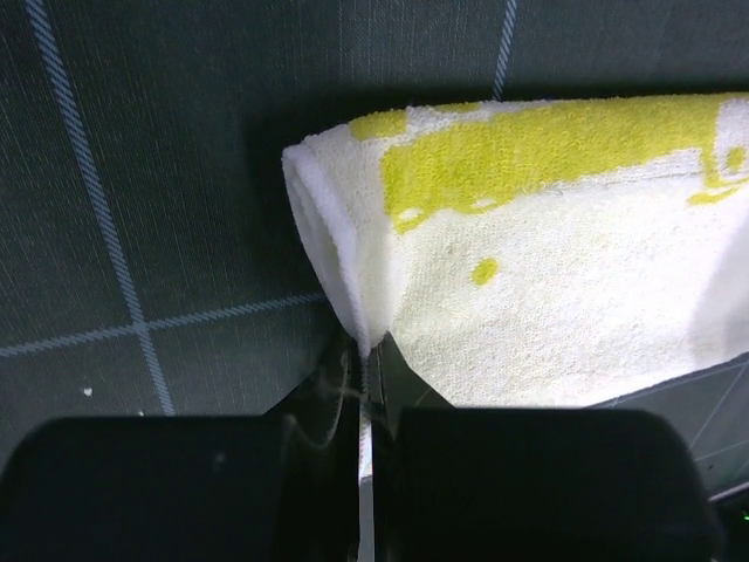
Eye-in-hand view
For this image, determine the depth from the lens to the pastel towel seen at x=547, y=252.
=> The depth is 145 millimeters.
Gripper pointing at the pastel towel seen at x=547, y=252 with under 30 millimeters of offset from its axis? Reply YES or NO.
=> NO
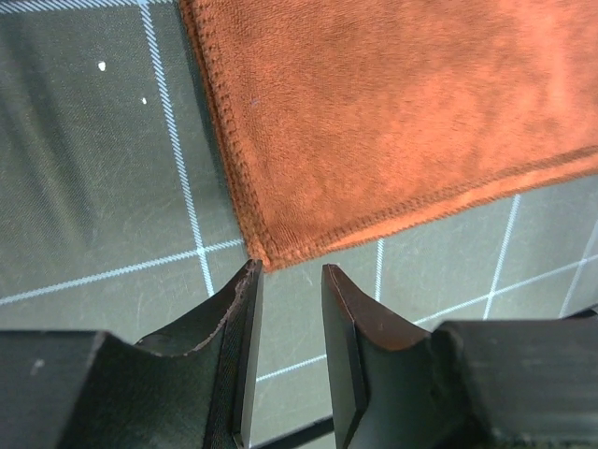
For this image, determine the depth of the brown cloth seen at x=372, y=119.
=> The depth is 175 millimeters.
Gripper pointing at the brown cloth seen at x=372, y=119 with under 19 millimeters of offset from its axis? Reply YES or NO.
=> NO
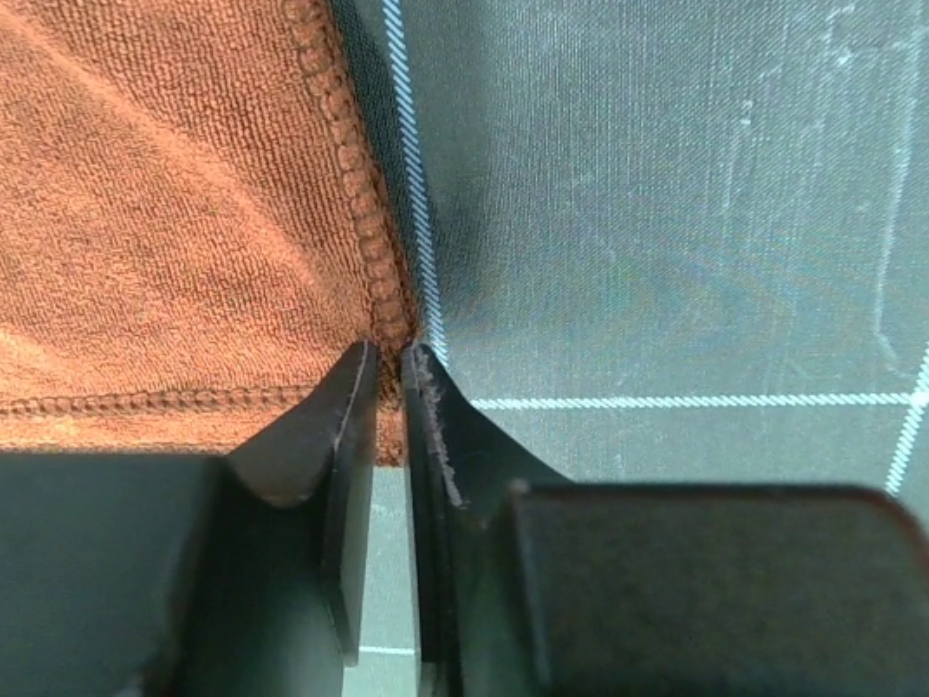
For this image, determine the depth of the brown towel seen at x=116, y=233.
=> The depth is 150 millimeters.
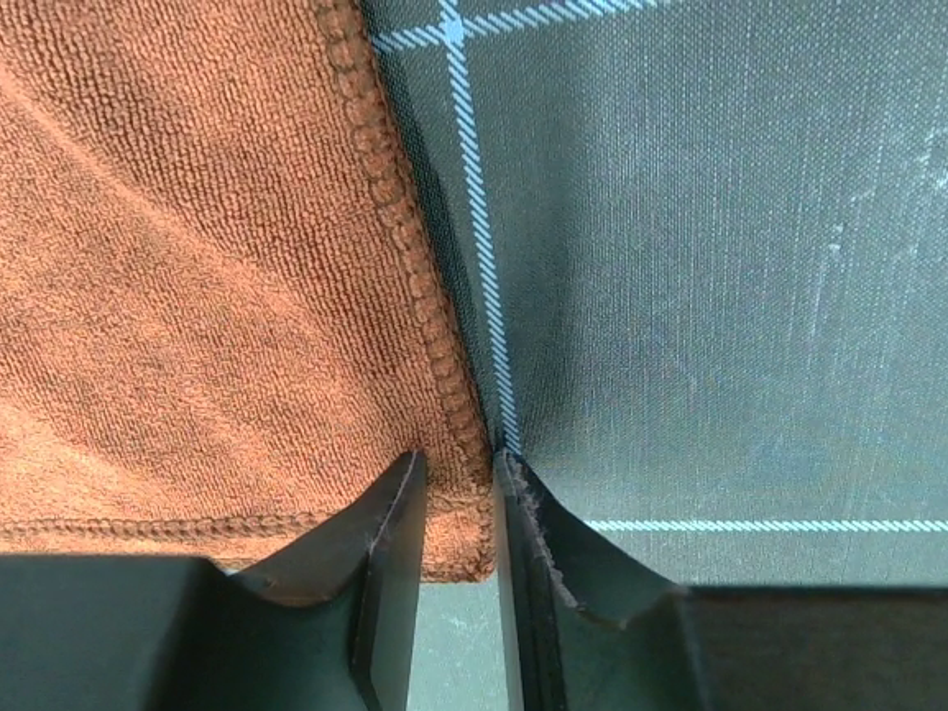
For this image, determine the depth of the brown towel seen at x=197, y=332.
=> The depth is 141 millimeters.
